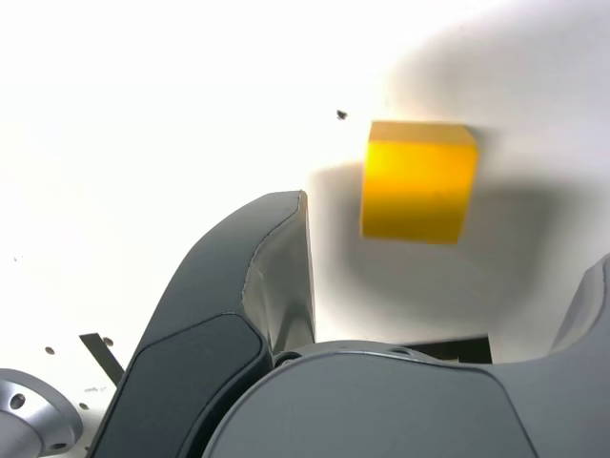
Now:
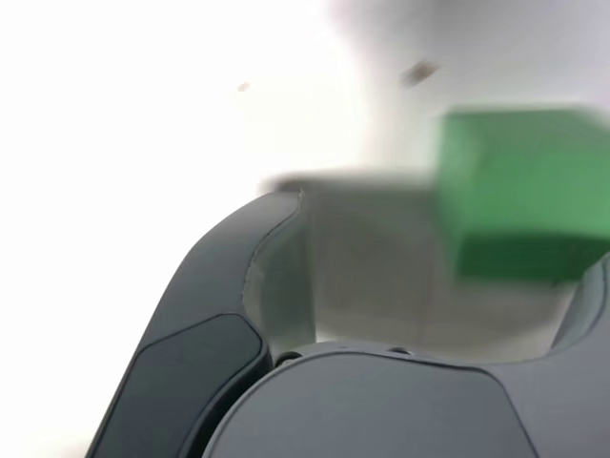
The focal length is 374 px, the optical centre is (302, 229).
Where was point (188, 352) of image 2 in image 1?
on the gripper
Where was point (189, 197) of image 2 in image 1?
out of view
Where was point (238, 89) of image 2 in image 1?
out of view
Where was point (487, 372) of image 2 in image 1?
on the gripper
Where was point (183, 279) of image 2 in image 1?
on the gripper
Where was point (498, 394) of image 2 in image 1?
on the gripper
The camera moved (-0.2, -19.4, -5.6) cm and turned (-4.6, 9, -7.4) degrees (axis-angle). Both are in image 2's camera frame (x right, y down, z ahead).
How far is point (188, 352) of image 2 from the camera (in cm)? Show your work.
Match in image 1: it moves with the camera, so can't triangulate
Estimated depth ≈ 6.8 cm
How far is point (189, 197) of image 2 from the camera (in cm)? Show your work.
Match in image 1: out of view, so can't triangulate
Estimated depth ≈ 14.3 cm
